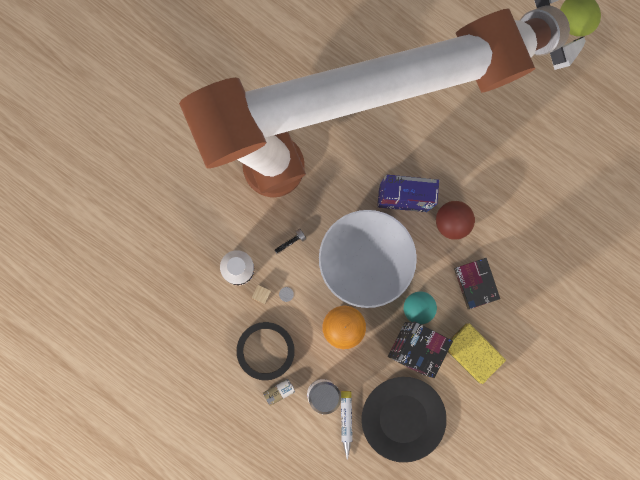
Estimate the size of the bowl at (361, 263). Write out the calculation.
True span ≈ 16.5 cm
Endpoints: (333, 293), (401, 224)
Span in pixels = sqrt((401 - 333)^2 + (293 - 224)^2) = 97 px
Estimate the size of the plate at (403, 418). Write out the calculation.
True span ≈ 14.4 cm
Endpoints: (374, 389), (434, 449)
Span in pixels = sqrt((434 - 374)^2 + (449 - 389)^2) = 85 px
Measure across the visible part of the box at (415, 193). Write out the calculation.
True span ≈ 9.8 cm
Endpoints: (379, 190), (437, 196)
Span in pixels = sqrt((437 - 379)^2 + (196 - 190)^2) = 58 px
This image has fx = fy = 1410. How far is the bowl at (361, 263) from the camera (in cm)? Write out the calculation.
Distance = focal length * true span / span in pixels = 1410 * 16.5 / 97 = 239.8 cm
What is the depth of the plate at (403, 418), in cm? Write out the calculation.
Distance = focal length * true span / span in pixels = 1410 * 14.4 / 85 = 238.9 cm
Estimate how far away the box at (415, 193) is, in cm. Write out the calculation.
Distance = focal length * true span / span in pixels = 1410 * 9.8 / 58 = 238.2 cm
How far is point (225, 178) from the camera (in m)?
2.436
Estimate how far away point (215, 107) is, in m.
1.709
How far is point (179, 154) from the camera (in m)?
2.437
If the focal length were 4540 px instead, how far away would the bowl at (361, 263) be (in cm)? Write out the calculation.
Distance = focal length * true span / span in pixels = 4540 * 16.5 / 97 = 772.3 cm
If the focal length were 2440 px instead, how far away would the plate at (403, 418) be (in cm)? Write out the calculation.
Distance = focal length * true span / span in pixels = 2440 * 14.4 / 85 = 413.4 cm
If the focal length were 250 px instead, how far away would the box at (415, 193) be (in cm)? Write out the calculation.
Distance = focal length * true span / span in pixels = 250 * 9.8 / 58 = 42.2 cm
